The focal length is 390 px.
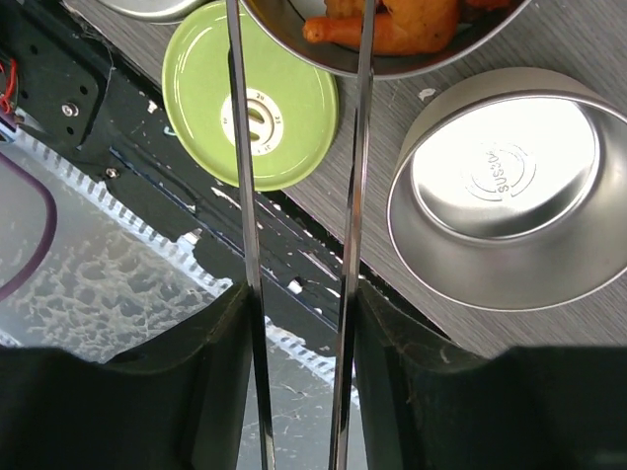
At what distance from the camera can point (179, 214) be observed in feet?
1.041

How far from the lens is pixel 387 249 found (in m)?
0.285

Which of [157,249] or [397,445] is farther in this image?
[157,249]

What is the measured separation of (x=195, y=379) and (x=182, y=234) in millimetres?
285

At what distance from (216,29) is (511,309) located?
0.736ft

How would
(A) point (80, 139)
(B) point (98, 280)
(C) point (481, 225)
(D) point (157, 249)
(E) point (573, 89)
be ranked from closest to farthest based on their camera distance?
(E) point (573, 89), (C) point (481, 225), (A) point (80, 139), (D) point (157, 249), (B) point (98, 280)

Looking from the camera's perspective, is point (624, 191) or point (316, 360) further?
point (316, 360)

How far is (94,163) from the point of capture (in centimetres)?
31.0

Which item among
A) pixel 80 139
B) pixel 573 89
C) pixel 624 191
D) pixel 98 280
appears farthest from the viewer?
pixel 98 280

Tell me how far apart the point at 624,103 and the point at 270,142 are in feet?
0.638

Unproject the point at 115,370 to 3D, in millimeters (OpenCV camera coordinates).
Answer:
(-22, 15, 42)

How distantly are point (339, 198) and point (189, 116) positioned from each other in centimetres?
11.5

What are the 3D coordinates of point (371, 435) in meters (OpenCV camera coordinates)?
(0.012, 0.043, 0.081)

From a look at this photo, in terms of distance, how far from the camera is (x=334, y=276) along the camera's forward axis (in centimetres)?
31.4

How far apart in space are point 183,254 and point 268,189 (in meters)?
0.125

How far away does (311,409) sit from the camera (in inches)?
16.53

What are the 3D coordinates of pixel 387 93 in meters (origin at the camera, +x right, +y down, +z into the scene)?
(0.043, -0.083, 0.227)

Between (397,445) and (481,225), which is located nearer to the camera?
(397,445)

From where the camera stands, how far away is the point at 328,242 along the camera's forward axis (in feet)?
0.977

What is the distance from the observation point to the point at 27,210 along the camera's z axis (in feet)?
1.202

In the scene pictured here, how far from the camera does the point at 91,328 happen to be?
17.85 inches

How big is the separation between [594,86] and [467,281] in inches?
4.68

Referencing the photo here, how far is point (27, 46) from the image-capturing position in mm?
266
